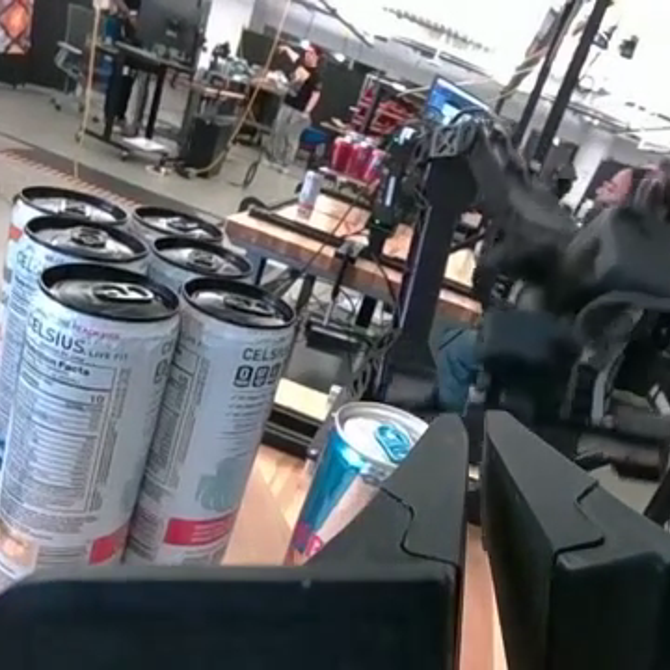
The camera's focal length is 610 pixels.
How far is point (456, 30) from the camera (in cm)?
475.9
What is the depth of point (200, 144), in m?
5.194
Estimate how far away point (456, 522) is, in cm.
6.6
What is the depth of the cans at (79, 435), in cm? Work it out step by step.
Real size ≈ 5.6 cm
Opposite edges: (10, 421), (146, 450)
Size in the image = √((146 − 10)² + (450 − 421)²) = 139 px
Distance = focal length × real size / size in the image = 610 × 5.6 / 139 = 24.6 cm
